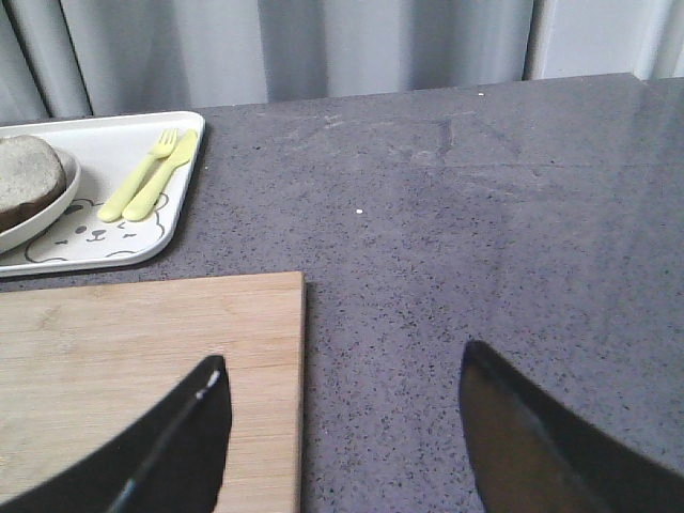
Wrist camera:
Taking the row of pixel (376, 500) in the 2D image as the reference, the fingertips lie above it.
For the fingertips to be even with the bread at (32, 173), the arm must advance 34.8 centimeters.
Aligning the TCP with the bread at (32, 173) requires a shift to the left.
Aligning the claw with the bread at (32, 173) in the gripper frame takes 26.8 centimeters left and 3.2 centimeters down.
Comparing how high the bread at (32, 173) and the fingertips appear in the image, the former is higher.
